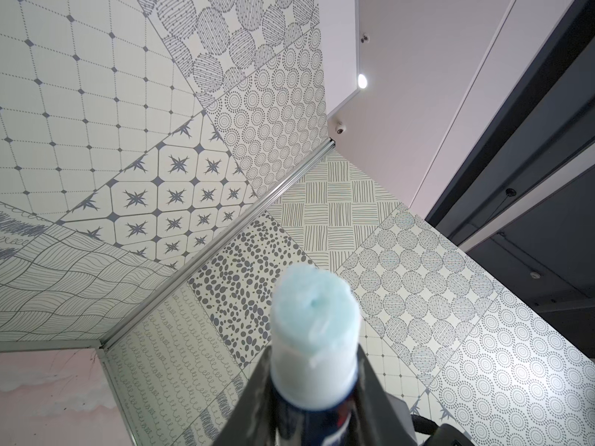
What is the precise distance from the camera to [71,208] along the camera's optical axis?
1.607 feet

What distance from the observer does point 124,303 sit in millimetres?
758

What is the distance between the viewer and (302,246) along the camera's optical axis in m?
0.825

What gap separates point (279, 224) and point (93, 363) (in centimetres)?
60.3

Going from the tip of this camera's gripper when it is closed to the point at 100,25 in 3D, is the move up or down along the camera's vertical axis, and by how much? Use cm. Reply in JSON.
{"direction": "up", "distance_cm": 30.1}

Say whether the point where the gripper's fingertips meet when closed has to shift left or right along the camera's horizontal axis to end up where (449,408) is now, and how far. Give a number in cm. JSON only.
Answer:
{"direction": "right", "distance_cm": 36.8}

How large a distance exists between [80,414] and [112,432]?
81 millimetres

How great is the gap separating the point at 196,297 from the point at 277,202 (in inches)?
15.49

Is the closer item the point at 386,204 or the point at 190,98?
the point at 190,98

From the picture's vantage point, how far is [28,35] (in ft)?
1.049

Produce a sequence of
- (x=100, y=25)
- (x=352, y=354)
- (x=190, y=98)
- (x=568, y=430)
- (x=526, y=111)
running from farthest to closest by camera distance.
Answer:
(x=526, y=111), (x=568, y=430), (x=190, y=98), (x=100, y=25), (x=352, y=354)

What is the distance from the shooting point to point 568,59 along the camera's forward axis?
154.4cm

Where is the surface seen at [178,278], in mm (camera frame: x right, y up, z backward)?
(-382, -167, -838)

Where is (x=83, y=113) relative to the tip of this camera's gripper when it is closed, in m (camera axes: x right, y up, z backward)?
(-0.338, 0.208, -0.311)

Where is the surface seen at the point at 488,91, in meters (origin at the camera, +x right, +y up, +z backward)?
(1.215, 0.784, -1.504)

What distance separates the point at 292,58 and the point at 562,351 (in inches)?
38.24

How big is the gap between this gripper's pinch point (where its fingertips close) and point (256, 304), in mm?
718

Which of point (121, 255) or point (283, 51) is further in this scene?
point (121, 255)

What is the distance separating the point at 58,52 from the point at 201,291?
25.14 inches

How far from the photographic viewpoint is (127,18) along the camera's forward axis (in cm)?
36.4

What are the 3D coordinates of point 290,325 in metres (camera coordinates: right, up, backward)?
(-0.001, -0.021, -0.057)

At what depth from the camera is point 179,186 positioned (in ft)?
2.068

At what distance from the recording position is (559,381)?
587 mm

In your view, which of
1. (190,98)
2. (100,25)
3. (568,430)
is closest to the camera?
(100,25)

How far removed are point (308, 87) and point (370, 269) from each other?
53.3 cm

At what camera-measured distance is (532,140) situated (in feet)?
6.616

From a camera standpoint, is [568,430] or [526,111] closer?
[568,430]
